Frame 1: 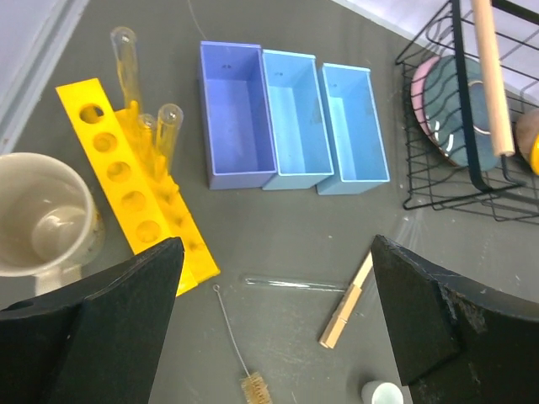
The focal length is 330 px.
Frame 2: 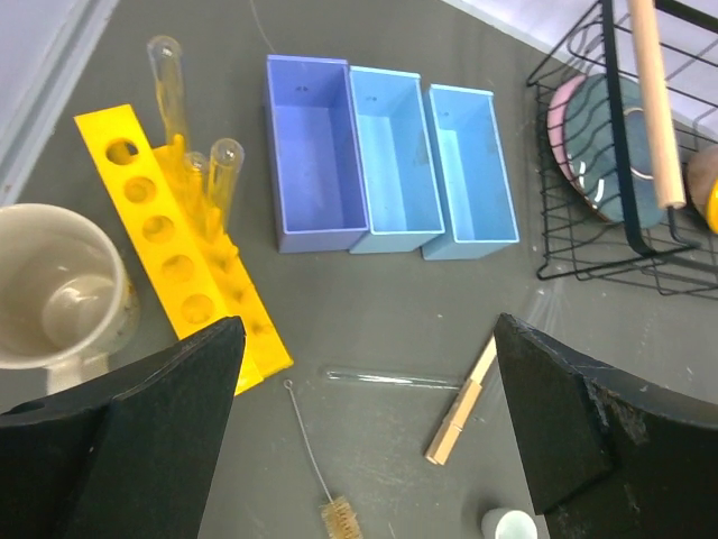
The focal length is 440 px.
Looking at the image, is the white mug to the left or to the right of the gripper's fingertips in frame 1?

left

